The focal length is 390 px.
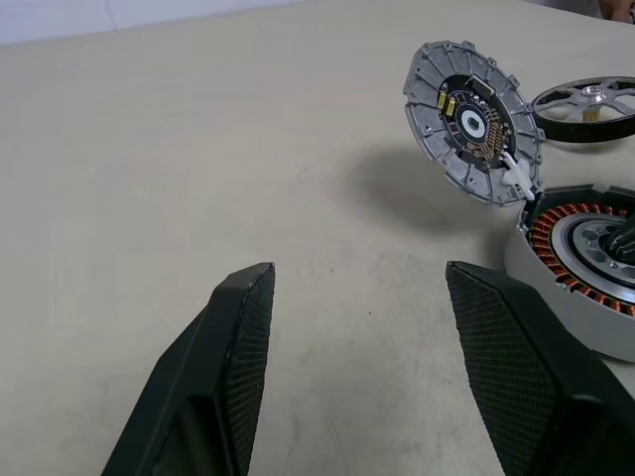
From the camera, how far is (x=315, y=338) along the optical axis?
16.7 cm

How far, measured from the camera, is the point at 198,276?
194 millimetres

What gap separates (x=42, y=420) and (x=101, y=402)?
2.0cm

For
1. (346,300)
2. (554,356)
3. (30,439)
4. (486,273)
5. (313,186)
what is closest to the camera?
(554,356)

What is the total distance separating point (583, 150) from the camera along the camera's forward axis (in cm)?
26.9

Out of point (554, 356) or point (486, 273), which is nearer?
point (554, 356)

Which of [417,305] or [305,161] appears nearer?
[417,305]

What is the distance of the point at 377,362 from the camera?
15.7cm

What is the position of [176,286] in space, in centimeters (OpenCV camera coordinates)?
(-6.7, 2.2, 18.9)

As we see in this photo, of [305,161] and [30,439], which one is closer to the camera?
[30,439]

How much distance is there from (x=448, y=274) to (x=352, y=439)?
70 mm

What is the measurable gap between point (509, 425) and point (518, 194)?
5.24 inches

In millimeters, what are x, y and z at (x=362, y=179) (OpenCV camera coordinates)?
(29, -37, 248)

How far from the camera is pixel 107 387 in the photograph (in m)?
0.151

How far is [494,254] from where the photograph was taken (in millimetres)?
200

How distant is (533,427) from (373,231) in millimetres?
154

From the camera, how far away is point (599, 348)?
0.494ft

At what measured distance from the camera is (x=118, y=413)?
0.143 metres

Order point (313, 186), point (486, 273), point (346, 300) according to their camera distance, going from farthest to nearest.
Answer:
point (313, 186) → point (346, 300) → point (486, 273)

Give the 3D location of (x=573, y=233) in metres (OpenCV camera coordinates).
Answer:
(0.112, -0.003, 0.172)

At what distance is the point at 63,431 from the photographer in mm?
139

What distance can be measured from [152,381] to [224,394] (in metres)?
0.012
